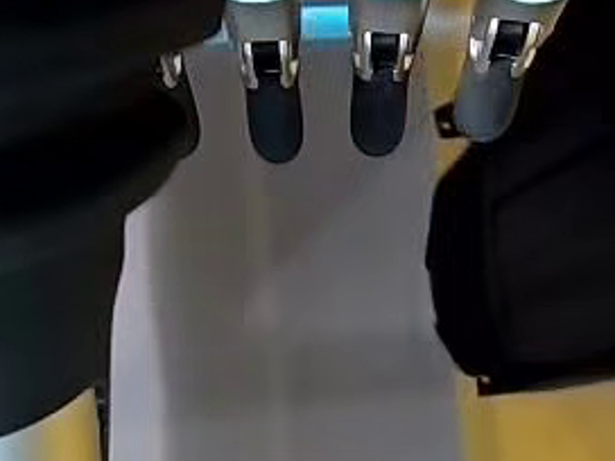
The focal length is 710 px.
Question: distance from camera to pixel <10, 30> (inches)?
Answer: About 2.0 in

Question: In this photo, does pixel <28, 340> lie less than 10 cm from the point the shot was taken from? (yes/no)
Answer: Yes

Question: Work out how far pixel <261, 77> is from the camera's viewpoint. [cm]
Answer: About 17.8 cm

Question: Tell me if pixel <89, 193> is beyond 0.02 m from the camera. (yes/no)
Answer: Yes

